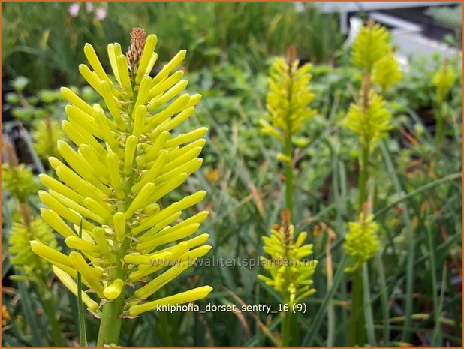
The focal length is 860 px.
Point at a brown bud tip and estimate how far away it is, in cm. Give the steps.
Location: (136, 47)
Endpoints: (132, 70), (139, 28)
Span in pixels = sqrt((139 - 132)^2 + (70 - 28)^2) = 43 px
Physical span ≈ 1.6 cm
Distance from the camera = focal length * physical span / span in pixels = 860 * 1.6 / 43 = 32.0 cm
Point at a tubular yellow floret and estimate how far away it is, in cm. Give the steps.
Location: (172, 300)
Endpoints: (129, 311), (212, 290)
Span in pixels = sqrt((212 - 129)^2 + (311 - 290)^2) = 86 px
Physical span ≈ 3.4 cm
Distance from the camera = focal length * physical span / span in pixels = 860 * 3.4 / 86 = 34.0 cm
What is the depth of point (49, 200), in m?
0.322
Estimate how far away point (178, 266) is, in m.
0.343
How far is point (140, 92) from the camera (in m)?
0.321
